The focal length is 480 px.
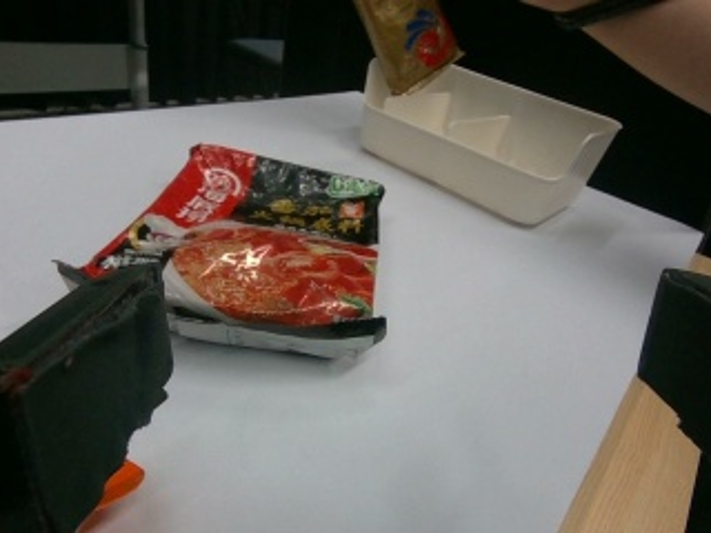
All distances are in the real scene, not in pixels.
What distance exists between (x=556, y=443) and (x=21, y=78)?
183.1 centimetres

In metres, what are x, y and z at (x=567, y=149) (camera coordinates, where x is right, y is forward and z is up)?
(0.218, 0.492, 0.120)

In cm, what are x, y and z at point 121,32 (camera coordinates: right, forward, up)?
(-95.2, 195.6, 95.2)

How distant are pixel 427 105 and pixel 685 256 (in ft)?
0.997

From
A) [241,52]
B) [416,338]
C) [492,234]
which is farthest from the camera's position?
[241,52]

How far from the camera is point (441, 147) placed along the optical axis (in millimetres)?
450

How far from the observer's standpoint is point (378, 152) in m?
0.507

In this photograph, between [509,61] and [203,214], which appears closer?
[203,214]

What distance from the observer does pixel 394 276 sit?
327mm

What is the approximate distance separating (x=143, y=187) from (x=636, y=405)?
1.172ft

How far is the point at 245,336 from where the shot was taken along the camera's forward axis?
0.223 meters

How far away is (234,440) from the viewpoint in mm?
198

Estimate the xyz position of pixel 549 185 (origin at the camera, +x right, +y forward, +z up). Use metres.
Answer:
(0.164, 0.404, 0.068)

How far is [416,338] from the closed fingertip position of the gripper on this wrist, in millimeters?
168

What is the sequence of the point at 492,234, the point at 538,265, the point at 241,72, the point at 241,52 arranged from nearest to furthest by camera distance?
1. the point at 538,265
2. the point at 492,234
3. the point at 241,52
4. the point at 241,72

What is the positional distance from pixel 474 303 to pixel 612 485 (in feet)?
0.434

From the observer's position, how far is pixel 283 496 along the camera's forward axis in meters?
0.182

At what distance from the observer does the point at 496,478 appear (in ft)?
0.679

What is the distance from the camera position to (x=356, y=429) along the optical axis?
0.214m

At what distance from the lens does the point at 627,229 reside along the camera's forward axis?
48.4cm

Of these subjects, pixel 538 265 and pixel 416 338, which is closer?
pixel 416 338

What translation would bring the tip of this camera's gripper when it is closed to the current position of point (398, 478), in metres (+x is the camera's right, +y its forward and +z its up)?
(0.007, 0.085, -0.080)

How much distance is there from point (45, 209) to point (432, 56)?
1.232ft

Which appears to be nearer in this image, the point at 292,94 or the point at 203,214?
the point at 203,214

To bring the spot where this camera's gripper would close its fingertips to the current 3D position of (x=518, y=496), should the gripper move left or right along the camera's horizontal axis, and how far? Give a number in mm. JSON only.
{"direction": "right", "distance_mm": 58}

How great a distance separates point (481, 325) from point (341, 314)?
0.110m

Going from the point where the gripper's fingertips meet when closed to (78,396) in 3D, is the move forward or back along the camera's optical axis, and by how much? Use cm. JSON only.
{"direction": "back", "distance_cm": 5.1}
